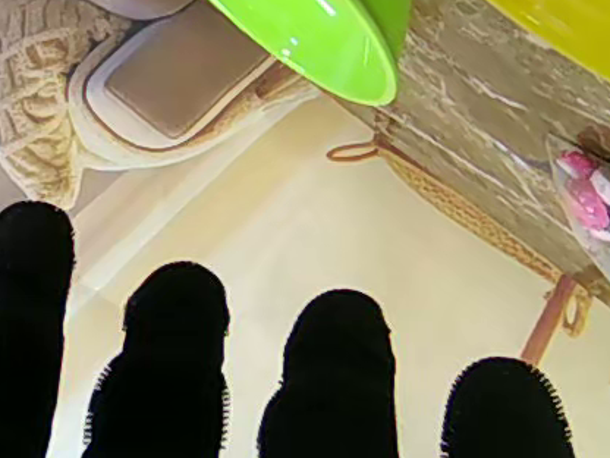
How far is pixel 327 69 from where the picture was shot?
13.86 inches

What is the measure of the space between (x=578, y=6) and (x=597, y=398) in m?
0.451

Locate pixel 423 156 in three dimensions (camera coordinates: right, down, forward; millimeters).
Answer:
(70, -48, 554)

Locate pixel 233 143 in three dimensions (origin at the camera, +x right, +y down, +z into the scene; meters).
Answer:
(-0.055, -0.065, 0.618)

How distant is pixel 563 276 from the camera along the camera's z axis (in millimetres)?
591

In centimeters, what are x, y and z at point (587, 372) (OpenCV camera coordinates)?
(16.9, 8.8, 59.3)

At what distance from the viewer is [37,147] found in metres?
0.590

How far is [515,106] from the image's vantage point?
1.263 feet

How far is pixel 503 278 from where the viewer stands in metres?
0.609

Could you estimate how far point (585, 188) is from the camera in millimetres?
365

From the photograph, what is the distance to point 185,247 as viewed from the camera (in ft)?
2.005

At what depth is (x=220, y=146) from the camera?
61.6 cm

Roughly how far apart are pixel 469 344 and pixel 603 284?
0.096m

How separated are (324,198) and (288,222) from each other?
3.2cm

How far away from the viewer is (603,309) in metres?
0.595

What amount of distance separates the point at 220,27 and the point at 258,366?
256 millimetres
